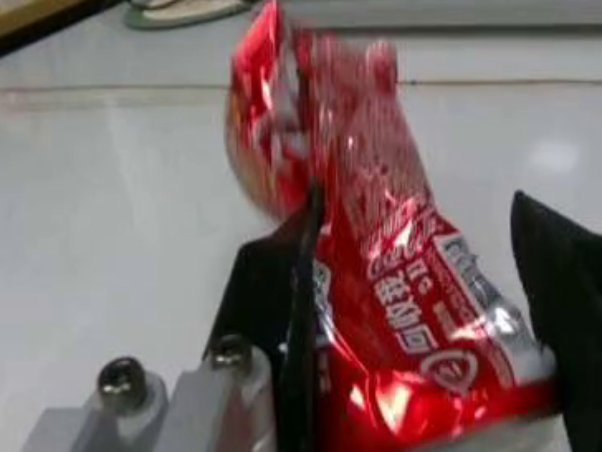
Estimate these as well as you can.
Operator: Identify whichever of the surface at x=172, y=247 and the surface at x=293, y=439 lies farther from the camera.
Robot: the surface at x=172, y=247
Operator: Identify whichever of the surface at x=592, y=394 and the surface at x=179, y=50 lies farther from the camera.
Robot: the surface at x=179, y=50
Operator: For the surface at x=472, y=211 and the surface at x=277, y=341, which is farther from the camera?
Robot: the surface at x=472, y=211
